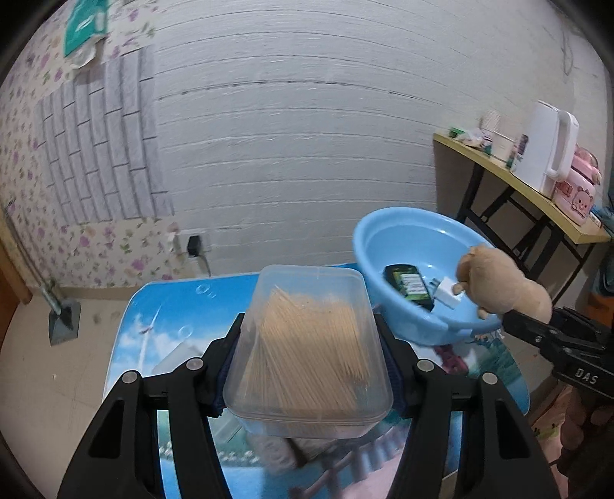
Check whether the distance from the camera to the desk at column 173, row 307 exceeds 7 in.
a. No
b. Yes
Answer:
b
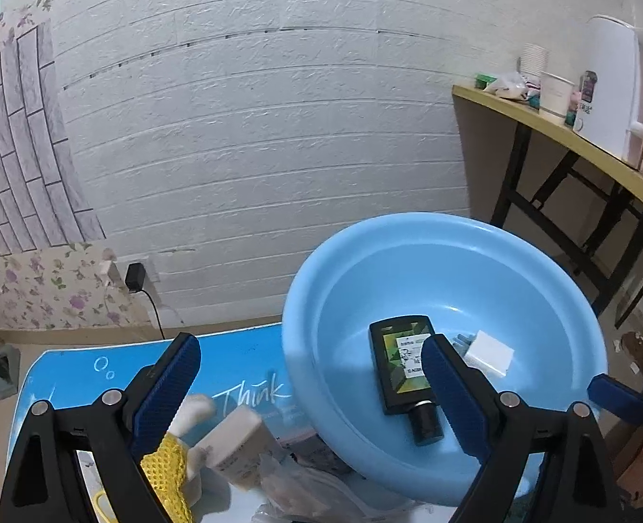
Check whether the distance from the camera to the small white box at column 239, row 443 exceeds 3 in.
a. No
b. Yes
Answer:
b
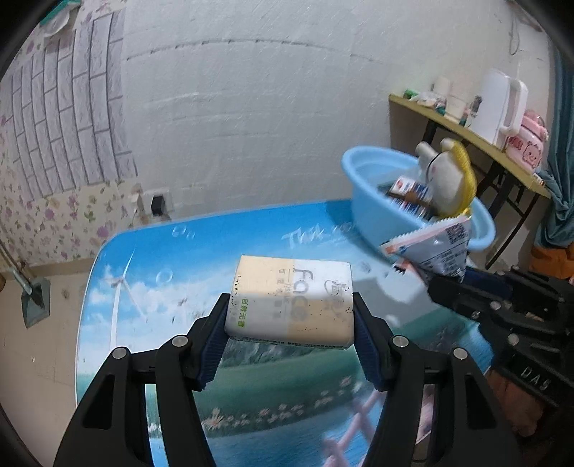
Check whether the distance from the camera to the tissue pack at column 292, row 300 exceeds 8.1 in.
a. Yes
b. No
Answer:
b
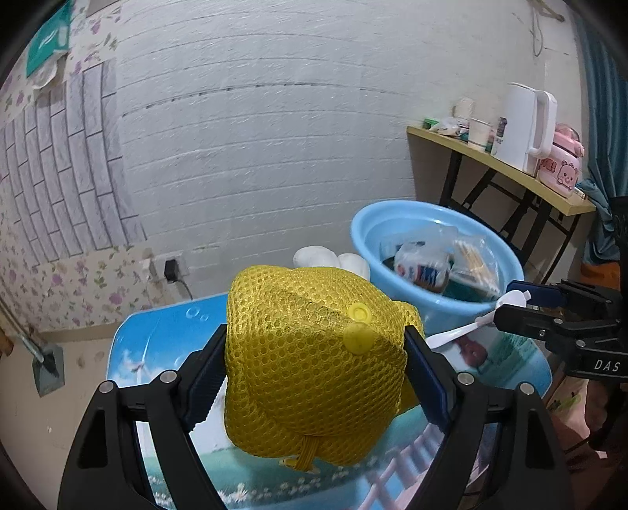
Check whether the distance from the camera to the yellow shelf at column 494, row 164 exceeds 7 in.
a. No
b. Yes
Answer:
b
